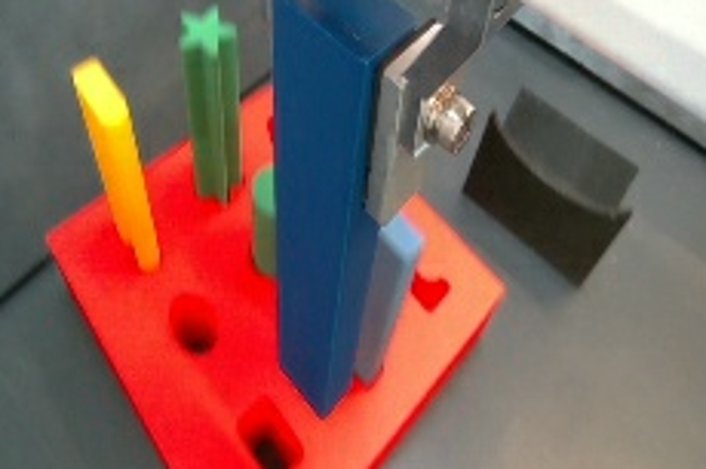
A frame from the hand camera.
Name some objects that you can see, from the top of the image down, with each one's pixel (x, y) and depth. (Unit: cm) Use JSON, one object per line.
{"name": "green star-shaped peg", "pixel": [207, 44], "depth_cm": 27.9}
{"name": "yellow peg", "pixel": [112, 133], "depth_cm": 24.9}
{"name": "black curved block", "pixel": [538, 173], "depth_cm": 39.1}
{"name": "green cylinder peg", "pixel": [262, 188], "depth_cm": 29.9}

